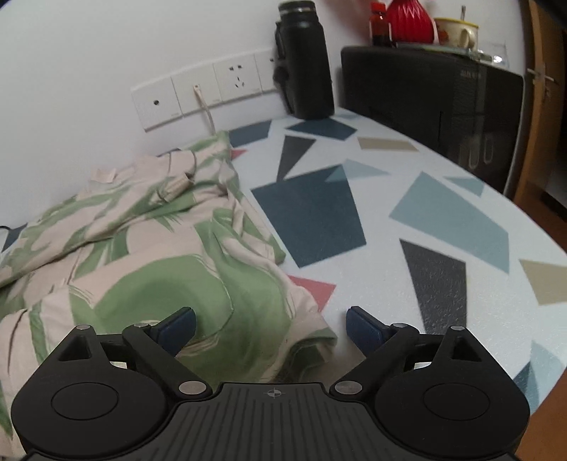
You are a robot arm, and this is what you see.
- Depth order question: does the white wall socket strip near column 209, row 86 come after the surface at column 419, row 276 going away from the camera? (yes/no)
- yes
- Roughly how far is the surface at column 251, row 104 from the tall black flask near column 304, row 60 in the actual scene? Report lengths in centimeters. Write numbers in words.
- fifteen centimetres
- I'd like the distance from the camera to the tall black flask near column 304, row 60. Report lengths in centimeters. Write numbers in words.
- forty centimetres
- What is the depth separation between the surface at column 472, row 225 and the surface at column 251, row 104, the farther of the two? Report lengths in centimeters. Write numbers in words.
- thirty centimetres
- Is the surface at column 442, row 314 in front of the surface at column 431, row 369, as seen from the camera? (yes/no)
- no
